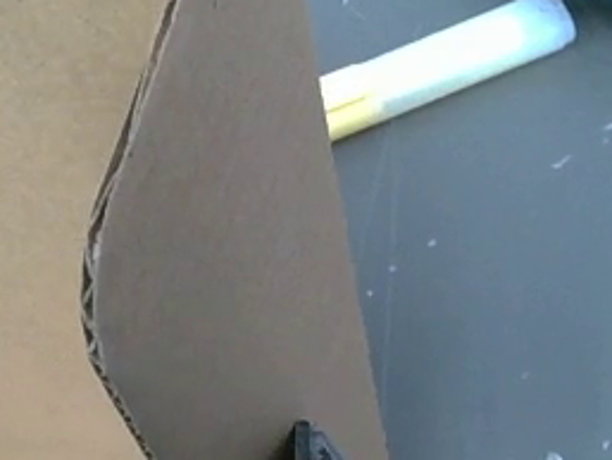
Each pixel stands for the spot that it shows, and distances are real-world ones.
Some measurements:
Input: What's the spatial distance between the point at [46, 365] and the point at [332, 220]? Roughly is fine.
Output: ~105 millimeters
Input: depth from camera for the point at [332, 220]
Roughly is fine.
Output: ~162 millimeters
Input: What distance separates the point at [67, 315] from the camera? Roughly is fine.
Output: ~208 millimeters
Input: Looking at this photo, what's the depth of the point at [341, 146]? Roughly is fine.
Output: ~349 millimeters
